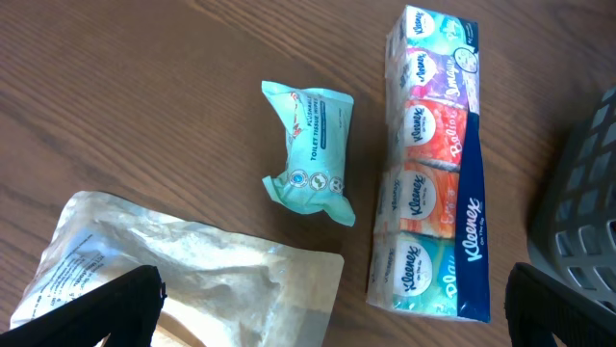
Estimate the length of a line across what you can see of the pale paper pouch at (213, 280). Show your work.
Physical size: about 20.9 cm
Edge pixels: (42, 258), (334, 296)
Size in pixels = sqrt((334 - 42)^2 + (296 - 258)^2) = 294 px
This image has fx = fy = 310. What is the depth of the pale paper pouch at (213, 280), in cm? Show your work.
Depth = focal length * physical size / size in pixels = 310 * 20.9 / 294 = 22.0 cm
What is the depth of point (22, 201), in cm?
25.2
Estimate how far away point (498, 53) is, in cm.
35.2
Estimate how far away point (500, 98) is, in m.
0.332
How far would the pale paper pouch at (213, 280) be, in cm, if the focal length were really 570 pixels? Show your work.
Depth = focal length * physical size / size in pixels = 570 * 20.9 / 294 = 40.5 cm
